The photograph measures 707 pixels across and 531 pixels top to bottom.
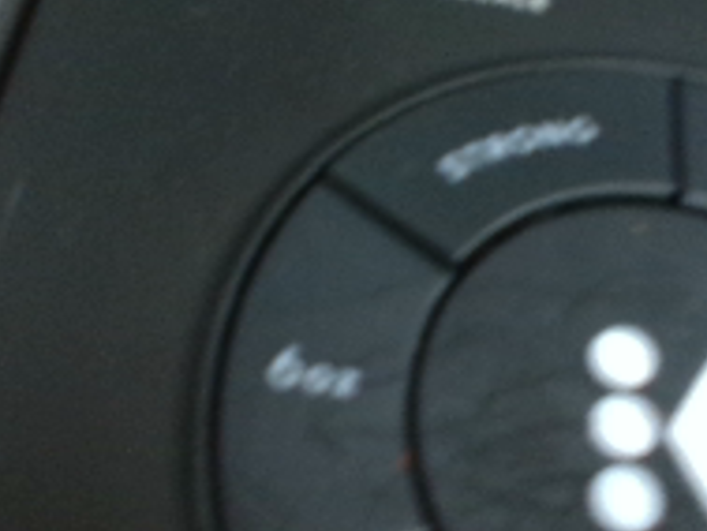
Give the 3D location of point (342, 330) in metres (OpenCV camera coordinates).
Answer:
(-0.001, 0.005, 0.083)

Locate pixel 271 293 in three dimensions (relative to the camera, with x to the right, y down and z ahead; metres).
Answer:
(-0.006, 0.002, 0.084)

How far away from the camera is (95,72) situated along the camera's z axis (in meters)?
0.09

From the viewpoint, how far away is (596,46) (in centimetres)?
9.9

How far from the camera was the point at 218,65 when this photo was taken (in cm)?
9.4

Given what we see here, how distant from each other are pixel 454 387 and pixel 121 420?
0.075 feet

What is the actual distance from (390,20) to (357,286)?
27mm

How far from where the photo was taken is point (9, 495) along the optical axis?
0.07 metres

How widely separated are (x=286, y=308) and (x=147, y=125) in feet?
0.06

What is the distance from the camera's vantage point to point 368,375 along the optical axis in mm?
81

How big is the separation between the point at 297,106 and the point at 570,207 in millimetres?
23

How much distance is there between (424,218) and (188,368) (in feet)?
0.07

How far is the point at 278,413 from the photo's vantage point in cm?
7.9

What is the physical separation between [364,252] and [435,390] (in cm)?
1.2

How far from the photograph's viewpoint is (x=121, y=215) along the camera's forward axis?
8.6 cm

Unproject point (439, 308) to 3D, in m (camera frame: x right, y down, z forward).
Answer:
(0.006, 0.003, 0.084)

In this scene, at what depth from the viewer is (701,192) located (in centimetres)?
9.2

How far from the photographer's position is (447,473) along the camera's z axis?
0.257 feet
